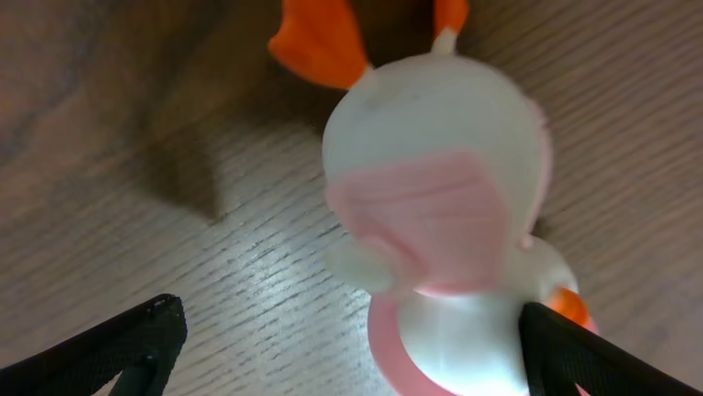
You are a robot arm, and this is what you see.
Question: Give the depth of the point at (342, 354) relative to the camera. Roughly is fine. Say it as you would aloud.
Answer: Six inches.

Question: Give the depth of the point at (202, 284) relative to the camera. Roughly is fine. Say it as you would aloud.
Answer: Five inches.

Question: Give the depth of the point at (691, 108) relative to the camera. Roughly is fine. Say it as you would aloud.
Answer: Five inches.

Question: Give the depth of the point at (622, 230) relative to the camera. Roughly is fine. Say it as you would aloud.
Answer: Five inches.

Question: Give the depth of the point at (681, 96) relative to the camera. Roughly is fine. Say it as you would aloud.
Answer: Five inches.

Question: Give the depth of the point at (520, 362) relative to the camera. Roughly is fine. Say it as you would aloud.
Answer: Four inches.

